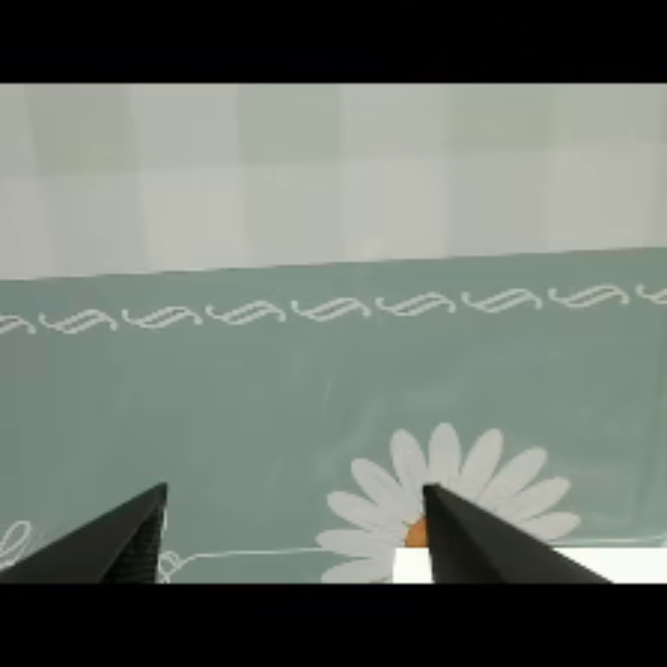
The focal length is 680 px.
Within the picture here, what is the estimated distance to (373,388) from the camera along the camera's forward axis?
0.975 feet

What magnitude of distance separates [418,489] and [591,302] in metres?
0.11

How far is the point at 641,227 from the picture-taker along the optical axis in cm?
27.5

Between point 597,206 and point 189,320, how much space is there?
17.1cm

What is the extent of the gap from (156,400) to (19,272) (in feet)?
0.26

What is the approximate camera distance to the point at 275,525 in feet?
1.05

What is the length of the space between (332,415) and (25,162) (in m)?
0.16

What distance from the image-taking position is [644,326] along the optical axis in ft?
0.94

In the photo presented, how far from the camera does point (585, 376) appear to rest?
0.965ft

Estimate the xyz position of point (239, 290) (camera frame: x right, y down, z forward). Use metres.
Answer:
(-0.021, -0.034, 0.284)

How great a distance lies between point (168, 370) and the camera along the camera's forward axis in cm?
29.6

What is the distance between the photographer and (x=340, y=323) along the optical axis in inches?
11.34

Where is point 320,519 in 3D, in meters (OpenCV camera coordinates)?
(0.014, 0.069, 0.319)

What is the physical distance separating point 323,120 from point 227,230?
0.06 metres

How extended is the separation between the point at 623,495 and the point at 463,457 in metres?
0.08

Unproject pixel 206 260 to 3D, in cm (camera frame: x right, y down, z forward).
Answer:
(-3.4, -4.6, 28.0)

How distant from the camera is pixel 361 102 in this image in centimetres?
26.0

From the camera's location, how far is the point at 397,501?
1.034 ft
